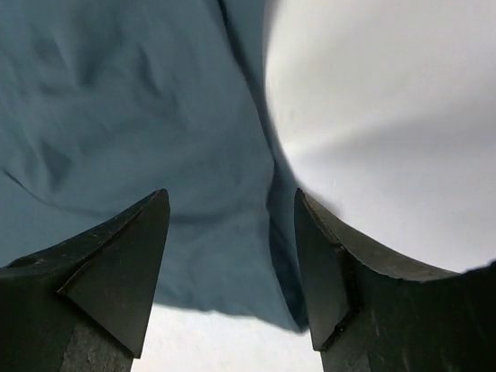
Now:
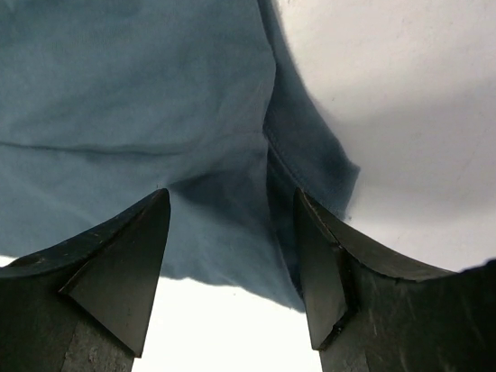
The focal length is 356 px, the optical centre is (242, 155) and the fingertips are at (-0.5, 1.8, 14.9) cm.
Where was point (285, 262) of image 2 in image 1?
[284, 296]
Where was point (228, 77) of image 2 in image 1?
[244, 170]
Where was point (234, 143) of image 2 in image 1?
[249, 213]
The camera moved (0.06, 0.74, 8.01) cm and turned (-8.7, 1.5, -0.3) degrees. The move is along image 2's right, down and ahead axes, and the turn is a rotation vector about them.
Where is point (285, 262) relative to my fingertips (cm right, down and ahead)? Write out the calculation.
Match in image 1: (284, 296)
Lens distortion: small, but the point shifts too little to triangulate reliably
Depth ≈ 17.2 cm
Right of the camera = (x − centre x) × depth / focal length = (285 − 242) × 17.2 / 356 = 2.1 cm
Down from the camera = (y − centre y) × depth / focal length = (262 − 155) × 17.2 / 356 = 5.2 cm
Offset = (right, down, depth) − fingertips = (2.1, 5.2, 17.2) − (-0.5, 1.8, 14.9) = (2.6, 3.4, 2.3) cm
Is that point where the fingertips would close? no
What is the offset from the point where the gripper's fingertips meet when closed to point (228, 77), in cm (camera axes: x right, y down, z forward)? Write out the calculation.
Match in image 1: (244, 170)
Lens distortion: small
Corrected for the turn = (244, 170) rotated by (8.7, -1.5, 0.3) degrees = (235, 116)
Disparity in y = 116 − 77 = 39 px
Pixels from centre = 116 − 155 = -39 px
Depth = (focal length × move down − pixels from centre × move ahead) / disparity = (356 × 0.74 − (-39) × 8.01) / 39 = (263.44 − (-312.39)) / 39 = 575.83 / 39 = 14.8 cm
Right of the camera = (x − centre x) × depth / focal length = (228 − 242) × 14.8 / 356 = -0.6 cm
Down from the camera = (y − centre y) × depth / focal length = (77 − 155) × 14.8 / 356 = -3.2 cm
Offset = (right, down, depth) − fingertips = (-0.6, -3.2, 14.8) − (-0.5, 1.8, 14.9) = (-0.1, -5.0, -0.1) cm
Is that point where the fingertips would close? no
